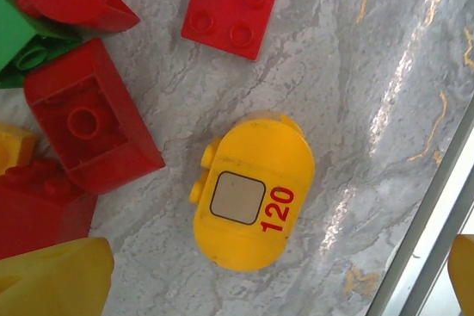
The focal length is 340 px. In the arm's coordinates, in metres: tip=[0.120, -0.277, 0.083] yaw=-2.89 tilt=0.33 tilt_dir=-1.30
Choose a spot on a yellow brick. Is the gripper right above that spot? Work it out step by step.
Yellow brick: at (253, 202)
Spot straight below the gripper: (279, 209)
Error right in the picture ~ -0.010 m
Error up in the picture ~ 0.002 m
Picture right, in the arm's axes = (cos(yaw), sin(yaw)) = (cos(-2.89), sin(-2.89)) = (-0.969, -0.249)
Picture up, in the arm's axes = (-sin(yaw), cos(yaw)) = (0.249, -0.969)
Move = error right * picture right + error up * picture up = -0.010 * (-0.969, -0.249) + 0.002 * (0.249, -0.969) = (0.010, 0.001) m
Goal = tip + move = (0.120, -0.277) + (0.010, 0.001) = (0.130, -0.276) m
Distance to move = sqrt(0.010**2 + 0.001**2) = 0.010 m
Lined up (within 0.02 m)? 0.010 < 0.02, so yes
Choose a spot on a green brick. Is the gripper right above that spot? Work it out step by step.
Green brick: at (17, 43)
Spot straight below the gripper: (279, 209)
Error right in the picture ~ -0.094 m
Error up in the picture ~ 0.063 m
Picture right, in the arm's axes = (cos(yaw), sin(yaw)) = (cos(-2.89), sin(-2.89)) = (-0.969, -0.249)
Picture up, in the arm's axes = (-sin(yaw), cos(yaw)) = (0.249, -0.969)
Move = error right * picture right + error up * picture up = -0.094 * (-0.969, -0.249) + 0.063 * (0.249, -0.969) = (0.107, -0.038) m
Goal = tip + move = (0.120, -0.277) + (0.107, -0.038) = (0.227, -0.315) m
Distance to move = sqrt(0.107**2 + (-0.038)**2) = 0.114 m
Lined up (within 0.02 m)? 0.114 >= 0.02, so no
